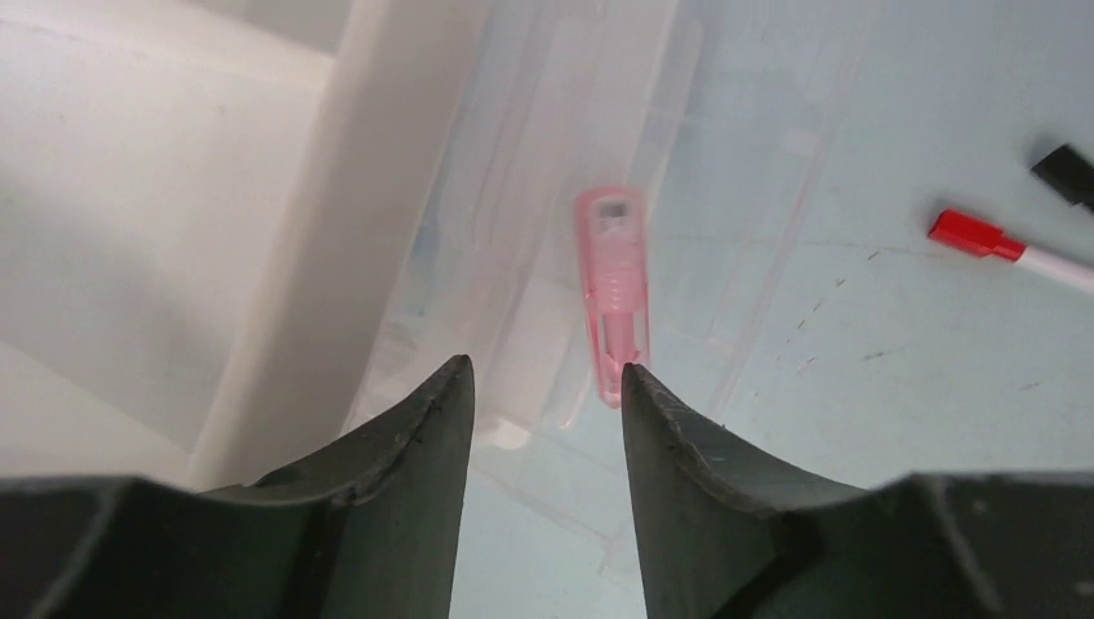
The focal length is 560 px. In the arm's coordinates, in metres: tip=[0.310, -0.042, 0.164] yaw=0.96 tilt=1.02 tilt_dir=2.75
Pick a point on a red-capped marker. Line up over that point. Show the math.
Red-capped marker: pixel (970, 235)
Going straight down, the gripper lands at: (646, 373)
Gap right in the picture ~ 0.146 m
Gap up in the picture ~ 0.060 m
Picture right, in the arm's axes = (cos(yaw), sin(yaw)) = (cos(0.96), sin(0.96)) = (0.574, 0.819)
Picture up, in the arm's axes = (-sin(yaw), cos(yaw)) = (-0.819, 0.574)
Move = gap right * picture right + gap up * picture up = 0.146 * (0.574, 0.819) + 0.060 * (-0.819, 0.574) = (0.035, 0.154) m
Target = tip + move = (0.310, -0.042) + (0.035, 0.154) = (0.345, 0.112) m
Length of the move = sqrt(0.035**2 + 0.154**2) = 0.158 m
Lined up to begin with (within 0.02 m)? 0.158 >= 0.02, so no
